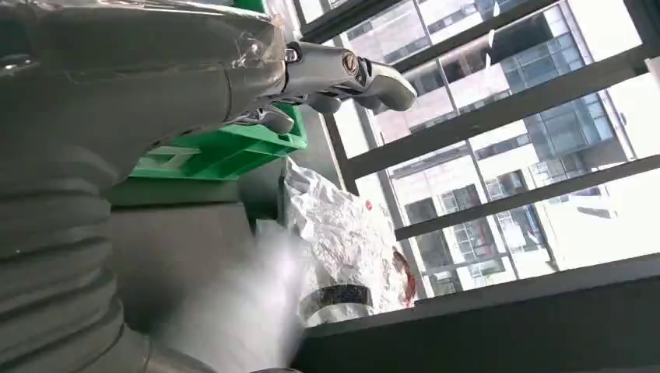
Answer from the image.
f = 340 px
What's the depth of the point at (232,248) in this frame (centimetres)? Somewhere near 32.4 centimetres.
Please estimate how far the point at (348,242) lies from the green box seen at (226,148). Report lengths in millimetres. That's roughly 190 millimetres.
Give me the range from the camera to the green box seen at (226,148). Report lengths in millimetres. Roughly 292 millimetres.
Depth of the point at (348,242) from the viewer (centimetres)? Around 41.0 centimetres.
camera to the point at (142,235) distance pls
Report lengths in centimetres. Roughly 24.1 centimetres.
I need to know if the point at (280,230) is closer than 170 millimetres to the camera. no
